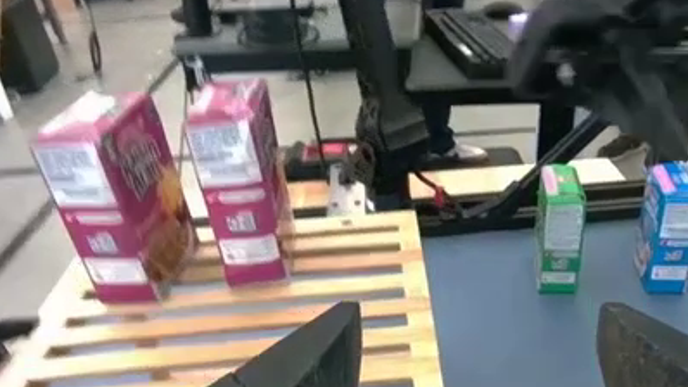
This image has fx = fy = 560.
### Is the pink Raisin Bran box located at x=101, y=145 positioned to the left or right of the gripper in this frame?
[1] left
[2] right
1

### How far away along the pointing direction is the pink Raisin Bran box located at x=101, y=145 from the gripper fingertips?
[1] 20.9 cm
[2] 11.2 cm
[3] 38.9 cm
1

